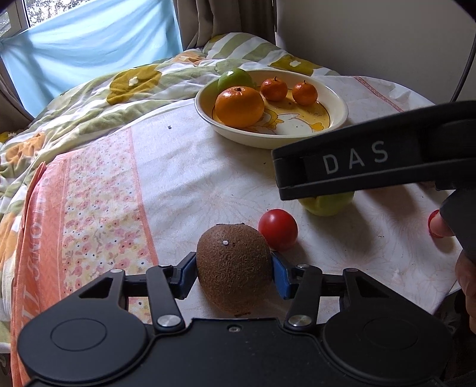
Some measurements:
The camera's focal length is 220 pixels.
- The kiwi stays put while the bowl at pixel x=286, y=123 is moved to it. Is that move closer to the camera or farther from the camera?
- Closer
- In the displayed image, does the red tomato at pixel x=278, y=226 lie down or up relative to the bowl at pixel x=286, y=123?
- Down
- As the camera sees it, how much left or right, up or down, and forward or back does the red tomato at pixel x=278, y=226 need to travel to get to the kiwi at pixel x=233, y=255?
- Left 33 mm / down 13 mm / back 39 mm
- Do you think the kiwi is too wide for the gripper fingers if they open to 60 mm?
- No
